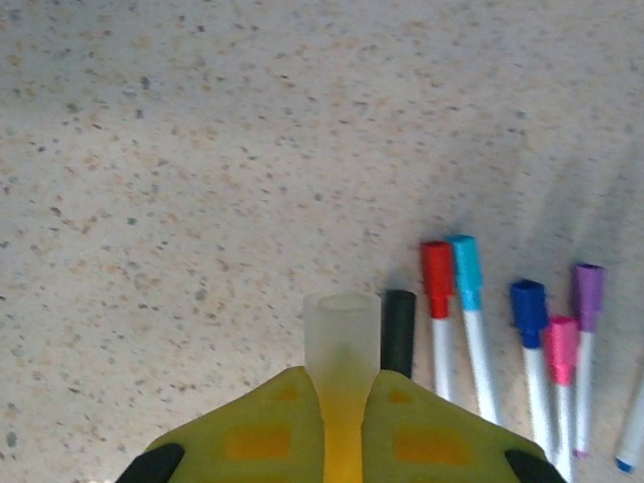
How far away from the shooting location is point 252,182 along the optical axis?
0.593ft

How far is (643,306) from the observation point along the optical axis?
0.817 ft

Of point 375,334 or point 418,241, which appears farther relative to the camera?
point 418,241

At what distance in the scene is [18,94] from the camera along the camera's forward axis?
15.5 cm

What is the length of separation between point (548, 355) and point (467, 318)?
0.059 m

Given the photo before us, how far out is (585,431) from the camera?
0.772ft

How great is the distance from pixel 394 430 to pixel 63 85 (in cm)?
16.1

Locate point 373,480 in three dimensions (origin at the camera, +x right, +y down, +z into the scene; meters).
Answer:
(0.006, 0.030, 0.055)

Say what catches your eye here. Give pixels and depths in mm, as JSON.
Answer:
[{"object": "red cap", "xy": [436, 280], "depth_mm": 197}, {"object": "blue cap", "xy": [528, 309], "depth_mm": 212}, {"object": "black cap", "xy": [398, 326], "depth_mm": 193}, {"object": "purple cap", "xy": [587, 293], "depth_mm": 222}, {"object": "light-blue cap", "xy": [463, 263], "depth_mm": 199}, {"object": "thin white pens", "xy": [477, 358], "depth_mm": 212}]

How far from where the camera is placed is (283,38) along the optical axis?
177 mm

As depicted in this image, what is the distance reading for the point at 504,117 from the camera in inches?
8.25

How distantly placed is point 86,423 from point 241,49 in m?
0.158

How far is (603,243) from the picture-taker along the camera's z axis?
0.235 metres

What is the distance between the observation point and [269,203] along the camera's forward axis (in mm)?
184

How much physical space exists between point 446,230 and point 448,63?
0.077 m

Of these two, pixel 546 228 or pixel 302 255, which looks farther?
pixel 546 228

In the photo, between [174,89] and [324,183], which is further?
[324,183]

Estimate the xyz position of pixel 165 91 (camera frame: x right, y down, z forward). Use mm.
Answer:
(-59, -57, 168)
